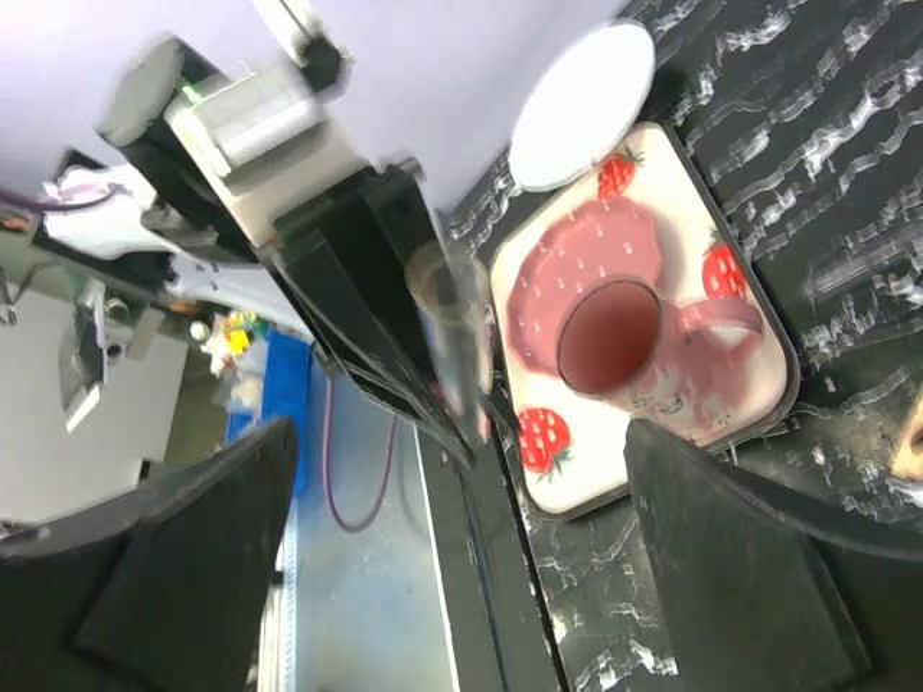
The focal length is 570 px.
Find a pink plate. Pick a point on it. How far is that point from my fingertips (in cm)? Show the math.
Where the fingertips would meet: at (460, 425), depth ≈ 14.9 cm
Pink plate: at (603, 241), depth ≈ 57.2 cm
Ahead = object depth − fingertip depth = 57.2 − 14.9 = 42.3 cm
Right of the fingertips ≈ 14.0 cm
Down from the fingertips ≈ -13.2 cm
Distance = √(ahead² + right² + down²) = √(42.3² + 14.0² + (-13.2)²) = 46.5 cm
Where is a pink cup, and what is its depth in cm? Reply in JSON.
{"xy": [661, 361], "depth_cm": 35.0}
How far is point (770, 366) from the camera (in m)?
0.401
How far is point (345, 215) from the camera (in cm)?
23.0
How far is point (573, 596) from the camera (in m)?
0.477
